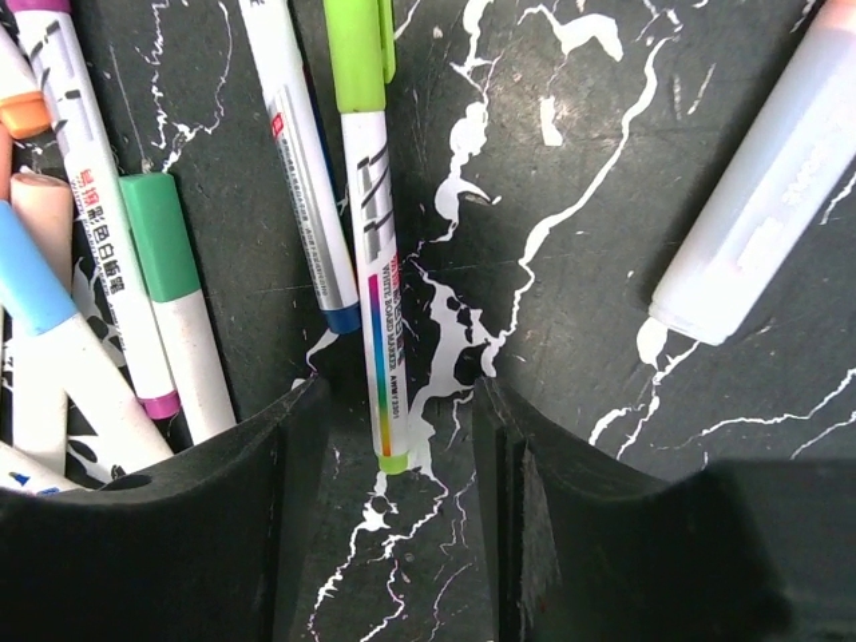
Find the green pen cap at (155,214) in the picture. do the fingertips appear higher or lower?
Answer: lower
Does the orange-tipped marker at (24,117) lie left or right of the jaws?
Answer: left
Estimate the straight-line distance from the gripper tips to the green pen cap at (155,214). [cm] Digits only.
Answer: 7.6
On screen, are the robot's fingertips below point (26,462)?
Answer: no
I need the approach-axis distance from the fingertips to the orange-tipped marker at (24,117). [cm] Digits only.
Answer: 2.9
